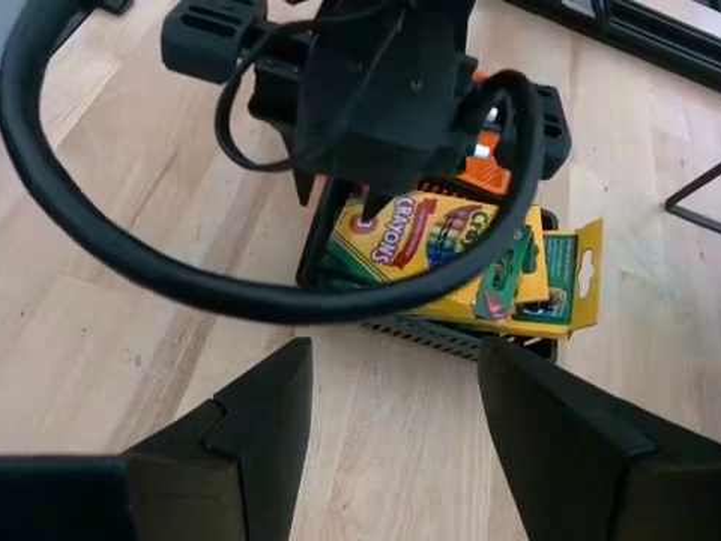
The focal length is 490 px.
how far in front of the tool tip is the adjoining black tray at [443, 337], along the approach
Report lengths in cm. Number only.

16.7

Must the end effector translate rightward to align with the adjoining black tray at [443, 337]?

Yes

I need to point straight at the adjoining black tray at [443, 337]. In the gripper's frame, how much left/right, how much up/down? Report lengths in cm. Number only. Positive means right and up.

(4.7, -8.4)

